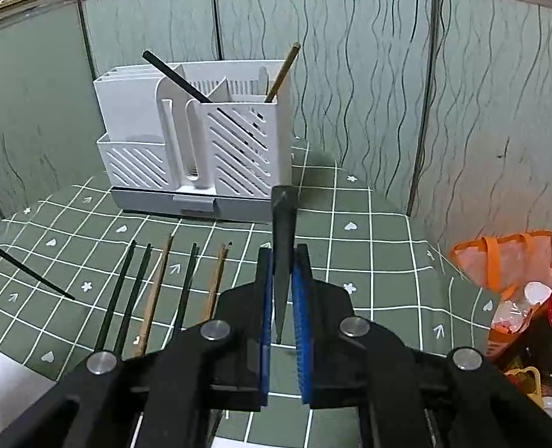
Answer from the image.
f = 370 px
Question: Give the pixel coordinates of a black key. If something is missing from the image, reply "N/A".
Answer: N/A

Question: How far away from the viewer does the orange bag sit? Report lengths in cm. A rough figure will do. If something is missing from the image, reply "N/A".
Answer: 61

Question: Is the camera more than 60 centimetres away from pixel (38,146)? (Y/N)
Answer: Y

